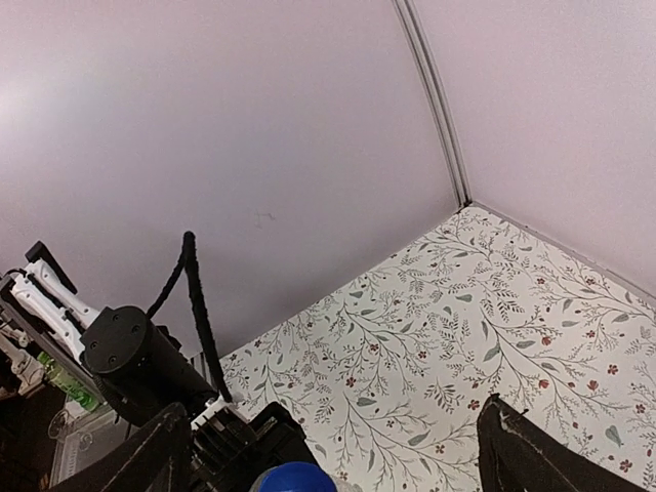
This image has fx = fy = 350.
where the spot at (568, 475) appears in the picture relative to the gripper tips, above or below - Below
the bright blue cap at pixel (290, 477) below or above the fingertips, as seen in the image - Below
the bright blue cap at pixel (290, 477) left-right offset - Left 1.6 cm
